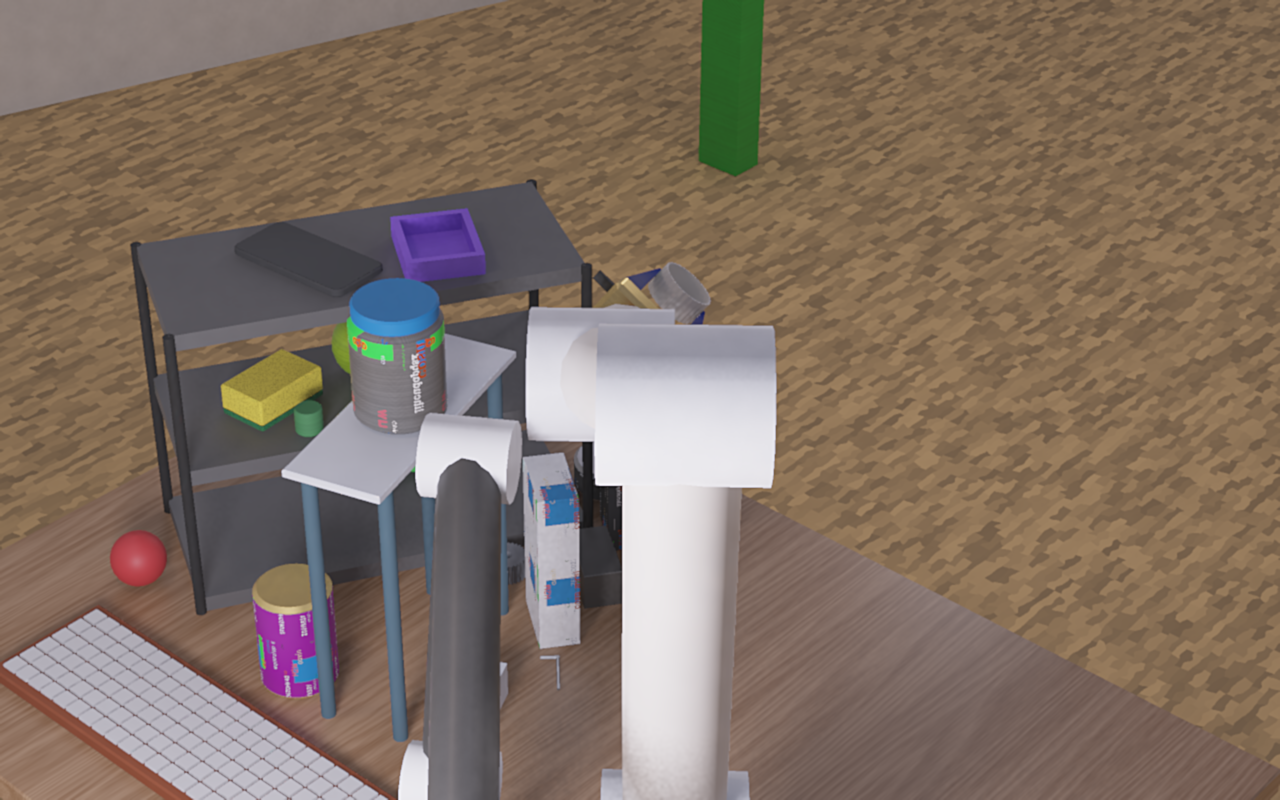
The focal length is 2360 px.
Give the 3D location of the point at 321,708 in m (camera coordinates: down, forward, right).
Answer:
(0.288, 2.206, -0.298)

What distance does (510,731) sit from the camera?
219.7 centimetres

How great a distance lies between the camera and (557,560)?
224.2 centimetres

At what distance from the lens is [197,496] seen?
247.4cm

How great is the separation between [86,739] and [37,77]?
9.450ft

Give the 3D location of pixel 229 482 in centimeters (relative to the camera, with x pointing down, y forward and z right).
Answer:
(8.8, 252.4, -43.9)

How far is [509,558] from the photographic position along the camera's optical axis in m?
2.380

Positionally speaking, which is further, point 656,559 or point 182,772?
point 182,772

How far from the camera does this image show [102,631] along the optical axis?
2292 mm

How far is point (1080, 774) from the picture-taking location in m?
2.154

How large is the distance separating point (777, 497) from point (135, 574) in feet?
5.063

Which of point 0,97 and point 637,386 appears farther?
point 0,97

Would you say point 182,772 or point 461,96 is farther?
point 461,96

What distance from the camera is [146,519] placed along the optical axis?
2.468 meters

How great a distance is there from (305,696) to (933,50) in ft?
10.428

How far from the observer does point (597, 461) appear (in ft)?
4.993

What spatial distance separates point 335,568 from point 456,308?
1.833 meters
